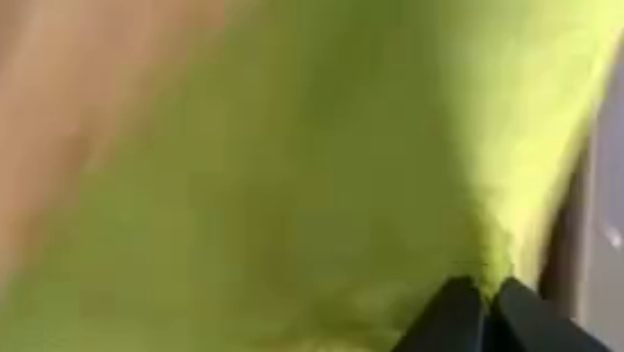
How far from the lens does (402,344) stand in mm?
81

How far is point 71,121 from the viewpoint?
347 millimetres

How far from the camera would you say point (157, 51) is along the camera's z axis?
37.7 cm

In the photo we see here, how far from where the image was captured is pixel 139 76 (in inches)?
14.54

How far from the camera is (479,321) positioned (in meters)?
0.09

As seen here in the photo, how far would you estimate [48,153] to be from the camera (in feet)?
1.11

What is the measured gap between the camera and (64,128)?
34.5 cm

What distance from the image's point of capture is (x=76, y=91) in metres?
0.35

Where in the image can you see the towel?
[491,271]
